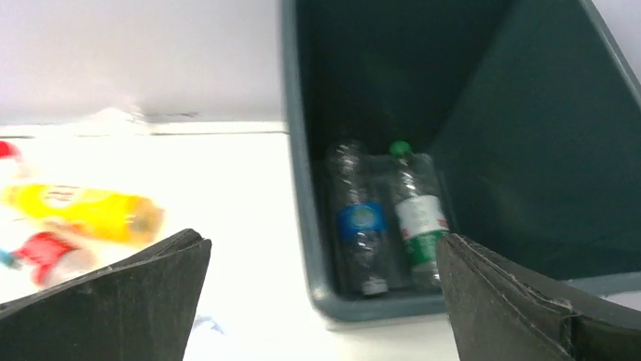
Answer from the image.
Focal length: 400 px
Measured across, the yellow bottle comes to 5.9 cm.
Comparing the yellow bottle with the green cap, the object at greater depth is the green cap.
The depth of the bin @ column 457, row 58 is 46.8 cm.
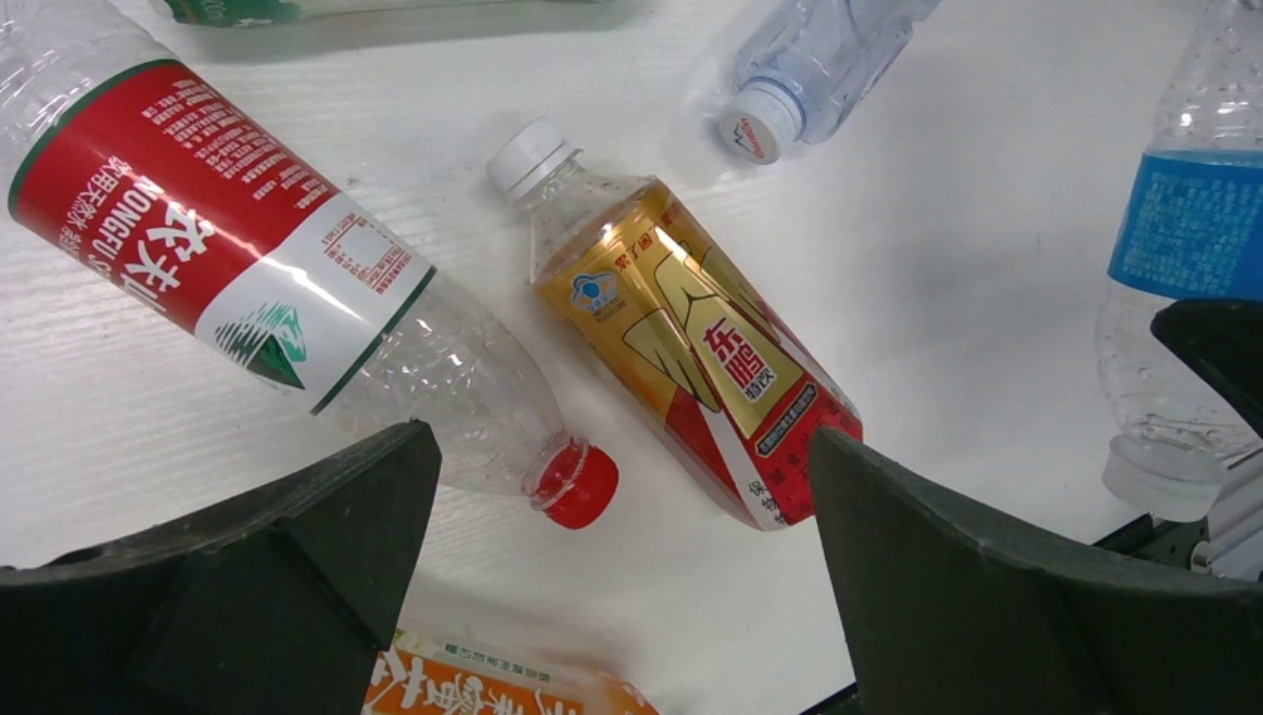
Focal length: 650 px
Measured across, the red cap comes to 2.7 cm.
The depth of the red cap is 23.8 cm.
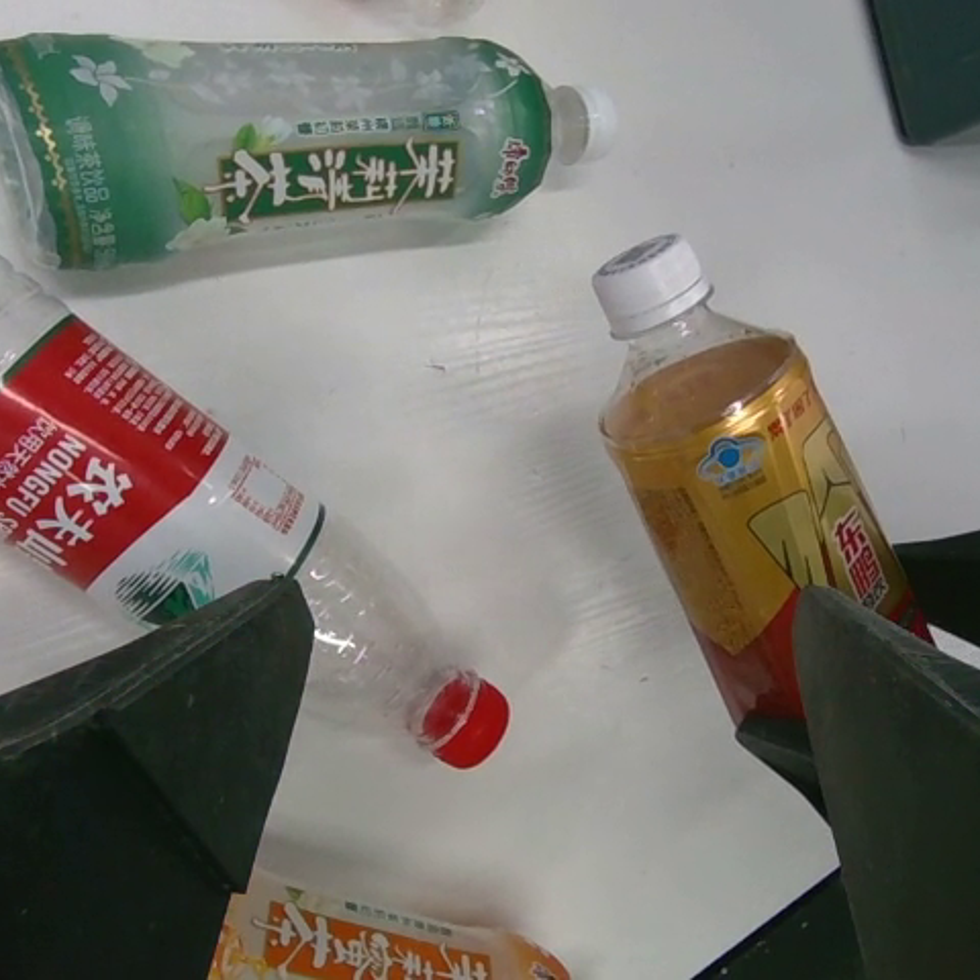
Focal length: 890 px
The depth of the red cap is 31.0 cm.
